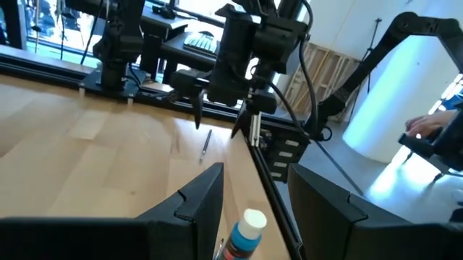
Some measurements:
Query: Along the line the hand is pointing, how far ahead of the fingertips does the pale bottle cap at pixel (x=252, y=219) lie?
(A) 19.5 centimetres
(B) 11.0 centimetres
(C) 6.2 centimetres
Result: B
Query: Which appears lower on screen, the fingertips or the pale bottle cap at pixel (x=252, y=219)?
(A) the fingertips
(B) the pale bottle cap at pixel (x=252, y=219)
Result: B
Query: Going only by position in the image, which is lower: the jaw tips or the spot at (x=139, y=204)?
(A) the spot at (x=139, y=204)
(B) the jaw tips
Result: A
